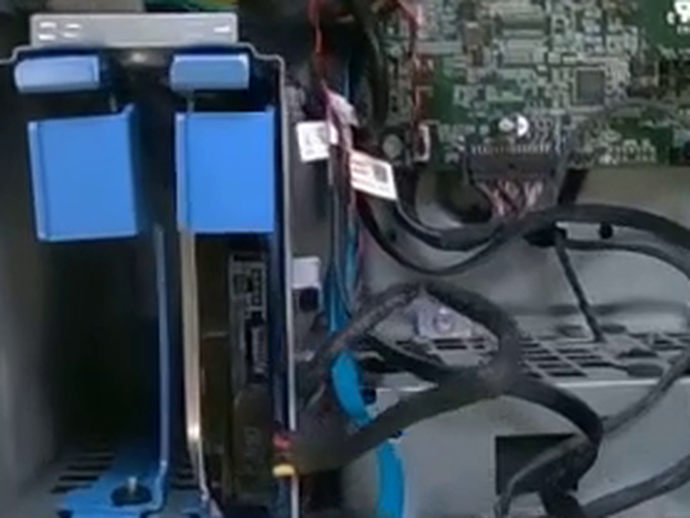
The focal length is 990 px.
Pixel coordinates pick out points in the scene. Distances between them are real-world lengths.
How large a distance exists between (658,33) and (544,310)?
0.358ft

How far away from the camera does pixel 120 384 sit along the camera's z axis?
0.34 m

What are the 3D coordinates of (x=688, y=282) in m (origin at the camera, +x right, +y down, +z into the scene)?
(0.131, 0.009, 0.374)

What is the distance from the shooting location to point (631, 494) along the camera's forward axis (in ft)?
0.90

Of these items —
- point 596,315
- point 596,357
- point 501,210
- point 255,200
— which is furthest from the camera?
point 596,315

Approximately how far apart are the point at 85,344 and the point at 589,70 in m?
0.20

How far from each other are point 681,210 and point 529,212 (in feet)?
0.22

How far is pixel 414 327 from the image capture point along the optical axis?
0.36 m

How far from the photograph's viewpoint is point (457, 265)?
356 millimetres

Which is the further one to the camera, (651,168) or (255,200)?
(651,168)

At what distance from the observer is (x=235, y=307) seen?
223 millimetres

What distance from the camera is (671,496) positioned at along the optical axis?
284 mm

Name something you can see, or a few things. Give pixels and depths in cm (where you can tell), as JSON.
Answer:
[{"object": "thin blue wire", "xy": [347, 399]}, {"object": "disk", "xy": [227, 362], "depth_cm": 22.3}]

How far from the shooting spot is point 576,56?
13.92 inches

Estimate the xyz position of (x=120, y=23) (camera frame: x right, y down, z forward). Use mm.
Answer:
(-48, -50, 212)

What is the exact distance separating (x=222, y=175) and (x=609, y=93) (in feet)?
0.63

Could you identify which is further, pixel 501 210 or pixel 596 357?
pixel 501 210

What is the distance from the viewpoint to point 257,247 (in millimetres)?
222
